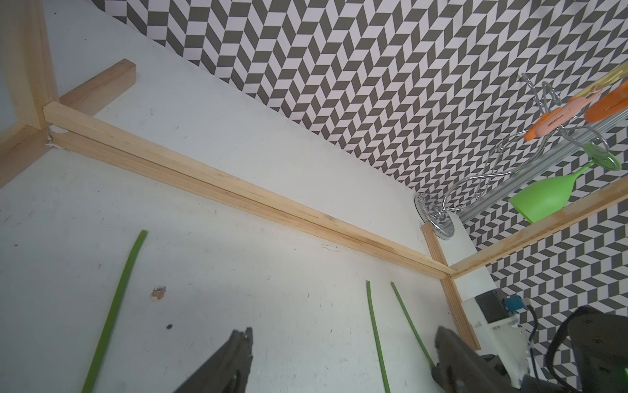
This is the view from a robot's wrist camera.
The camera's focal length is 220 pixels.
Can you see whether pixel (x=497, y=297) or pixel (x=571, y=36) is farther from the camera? pixel (x=571, y=36)
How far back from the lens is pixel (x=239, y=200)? roughly 26.6cm
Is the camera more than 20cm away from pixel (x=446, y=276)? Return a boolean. true
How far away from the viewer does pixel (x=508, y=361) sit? roughly 24.4cm
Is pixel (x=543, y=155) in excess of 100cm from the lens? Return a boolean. false
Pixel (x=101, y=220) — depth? roughly 19.4cm
